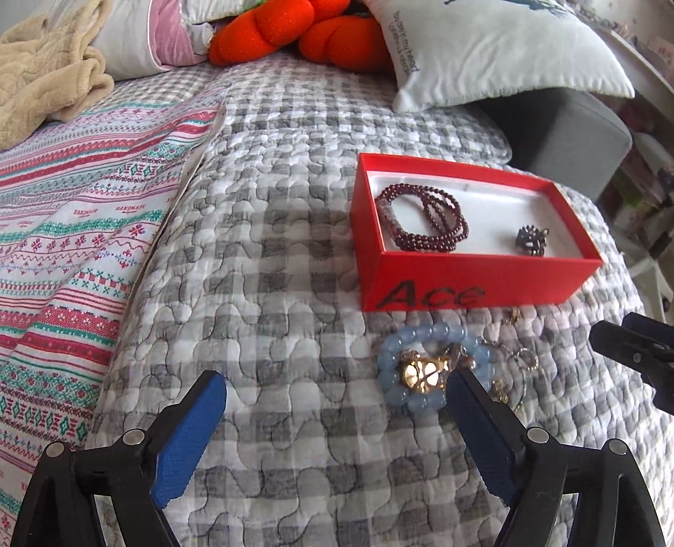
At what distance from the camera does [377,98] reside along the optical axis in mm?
434

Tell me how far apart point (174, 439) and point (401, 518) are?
0.121 metres

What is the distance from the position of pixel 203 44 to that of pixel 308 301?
0.731 m

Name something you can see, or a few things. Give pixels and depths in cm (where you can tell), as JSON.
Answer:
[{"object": "grey checked quilt", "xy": [261, 261], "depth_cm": 20.7}, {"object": "pale blue bead bracelet", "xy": [421, 362]}]

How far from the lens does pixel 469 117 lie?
1.432 feet

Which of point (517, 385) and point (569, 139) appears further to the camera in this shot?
point (569, 139)

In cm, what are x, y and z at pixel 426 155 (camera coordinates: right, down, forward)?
(9.9, -14.3, 31.6)

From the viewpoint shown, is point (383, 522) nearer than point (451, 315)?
Yes

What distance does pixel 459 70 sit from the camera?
32.7 cm

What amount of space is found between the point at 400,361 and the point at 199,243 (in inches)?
6.41

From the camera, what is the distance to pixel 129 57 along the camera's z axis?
454 millimetres

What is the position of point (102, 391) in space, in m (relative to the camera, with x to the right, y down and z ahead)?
(-0.170, 0.078, 0.167)

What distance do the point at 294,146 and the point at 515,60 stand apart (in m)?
0.331

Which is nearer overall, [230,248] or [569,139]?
[230,248]

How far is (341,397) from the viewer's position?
0.521ft

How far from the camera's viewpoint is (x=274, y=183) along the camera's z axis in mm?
257

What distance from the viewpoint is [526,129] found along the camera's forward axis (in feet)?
1.193

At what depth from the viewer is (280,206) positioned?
241 millimetres
